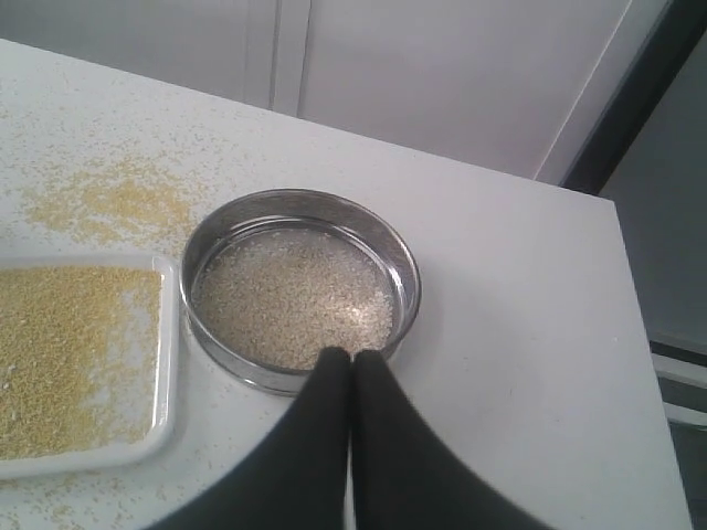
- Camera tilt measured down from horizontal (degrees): 48 deg
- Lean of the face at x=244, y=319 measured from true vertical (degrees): 90 deg
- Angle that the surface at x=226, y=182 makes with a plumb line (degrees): 90 deg
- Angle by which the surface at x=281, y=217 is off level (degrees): 69 deg
